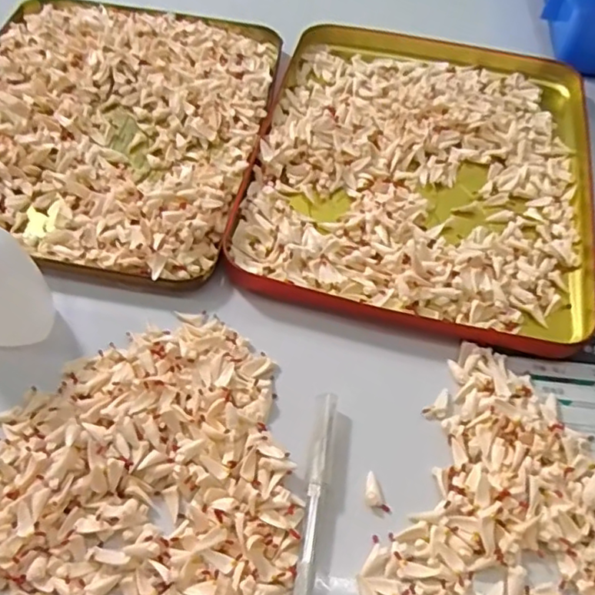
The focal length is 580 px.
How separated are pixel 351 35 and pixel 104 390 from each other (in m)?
0.335

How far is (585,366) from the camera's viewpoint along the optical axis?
0.307m

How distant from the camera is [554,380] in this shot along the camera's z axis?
0.301 m

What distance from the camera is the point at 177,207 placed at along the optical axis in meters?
0.323

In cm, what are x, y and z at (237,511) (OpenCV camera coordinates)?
(-2.6, 9.1, 23.8)

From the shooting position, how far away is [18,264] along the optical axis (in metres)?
0.258

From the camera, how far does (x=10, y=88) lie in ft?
1.236

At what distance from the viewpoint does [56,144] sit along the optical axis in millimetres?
359

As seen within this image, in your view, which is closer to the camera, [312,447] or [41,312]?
[312,447]

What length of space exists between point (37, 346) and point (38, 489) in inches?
3.32

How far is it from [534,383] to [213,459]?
0.542 feet

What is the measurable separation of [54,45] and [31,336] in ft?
0.760

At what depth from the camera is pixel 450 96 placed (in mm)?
411

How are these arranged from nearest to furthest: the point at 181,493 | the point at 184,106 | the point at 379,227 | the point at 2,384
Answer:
1. the point at 181,493
2. the point at 2,384
3. the point at 379,227
4. the point at 184,106

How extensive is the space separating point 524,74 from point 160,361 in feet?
1.138

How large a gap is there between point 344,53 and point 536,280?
0.235 meters

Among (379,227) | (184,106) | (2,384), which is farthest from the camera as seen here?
(184,106)

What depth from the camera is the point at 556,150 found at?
0.398m

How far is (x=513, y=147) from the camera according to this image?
390 millimetres

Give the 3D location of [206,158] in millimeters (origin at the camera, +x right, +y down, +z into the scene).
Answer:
(-57, -86, 366)

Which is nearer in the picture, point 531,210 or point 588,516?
point 588,516

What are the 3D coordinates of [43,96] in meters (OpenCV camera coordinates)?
(-0.167, -0.131, 0.380)

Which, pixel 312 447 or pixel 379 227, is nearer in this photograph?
pixel 312 447
